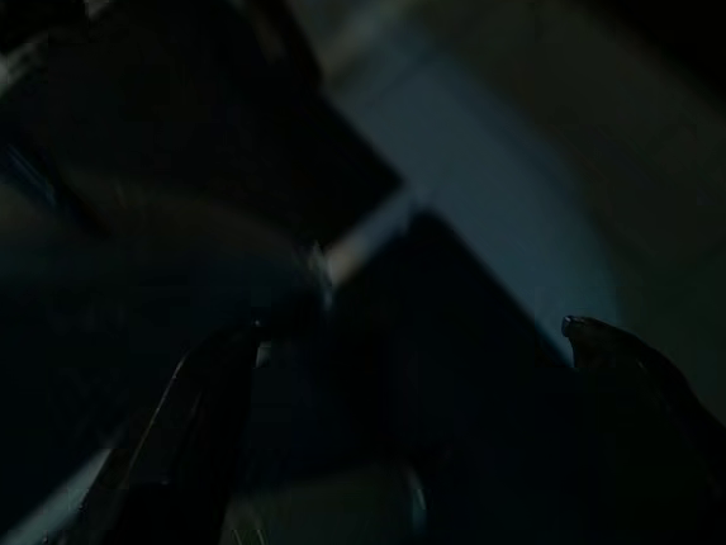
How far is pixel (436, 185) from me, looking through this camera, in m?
0.890
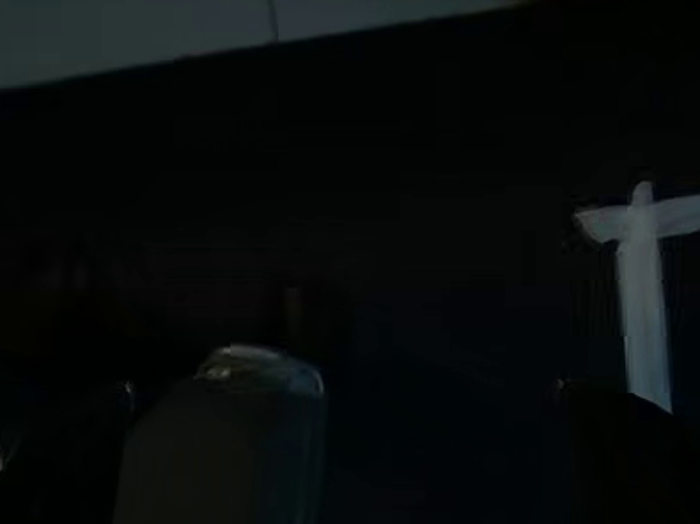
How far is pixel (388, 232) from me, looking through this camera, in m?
0.627
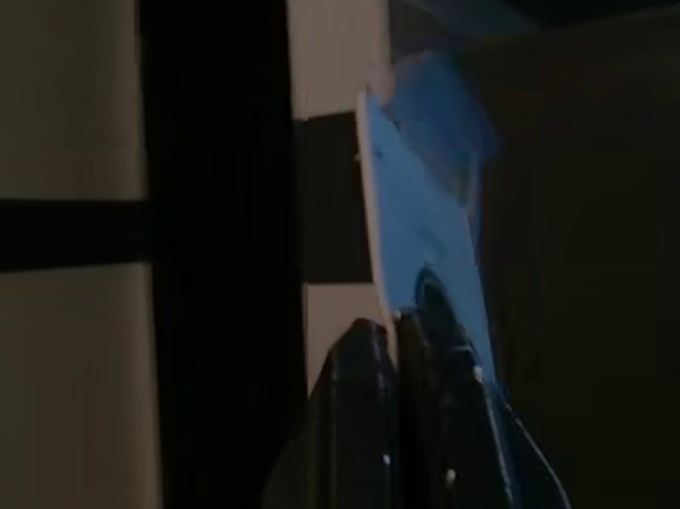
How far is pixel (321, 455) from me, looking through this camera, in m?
0.077
